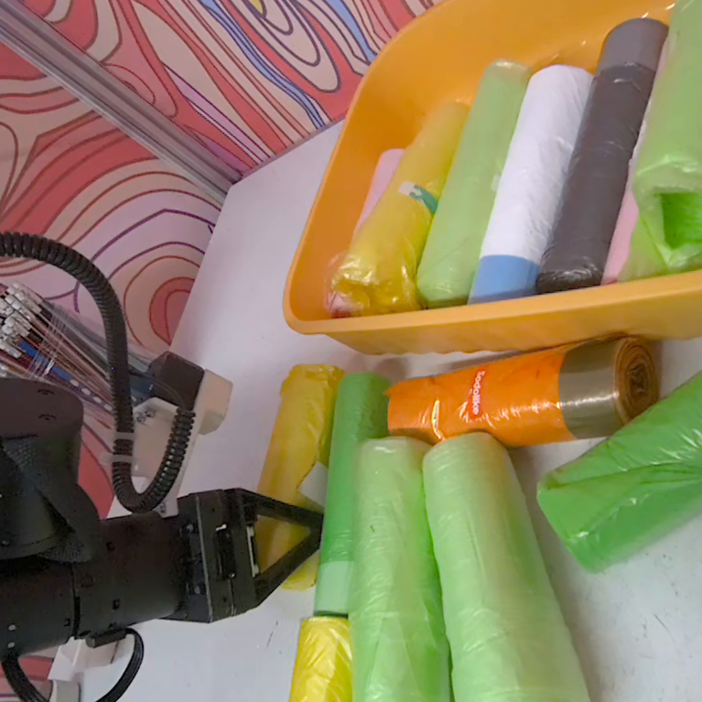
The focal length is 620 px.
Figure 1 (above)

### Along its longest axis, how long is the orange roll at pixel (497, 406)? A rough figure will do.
6 in

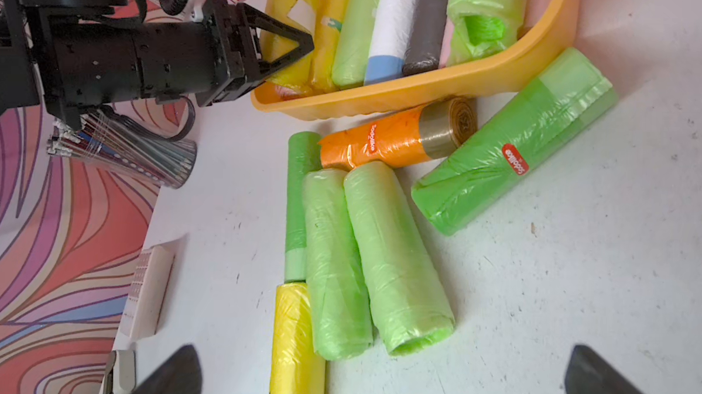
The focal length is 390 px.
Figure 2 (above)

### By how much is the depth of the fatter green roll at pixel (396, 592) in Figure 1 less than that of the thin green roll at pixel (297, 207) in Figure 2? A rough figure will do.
3 in

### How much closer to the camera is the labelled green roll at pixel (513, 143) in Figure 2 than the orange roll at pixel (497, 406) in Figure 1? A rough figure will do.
2 in

